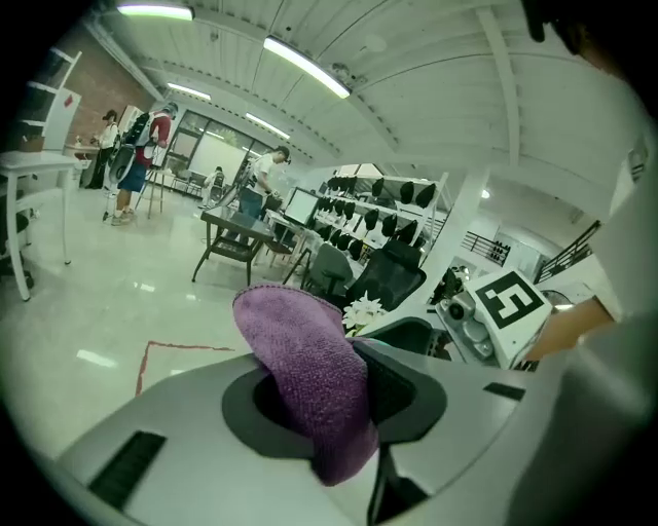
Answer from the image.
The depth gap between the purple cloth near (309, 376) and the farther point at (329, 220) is 2.40 metres.
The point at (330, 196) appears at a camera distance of 2.59 metres.
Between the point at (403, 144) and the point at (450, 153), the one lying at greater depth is the point at (403, 144).
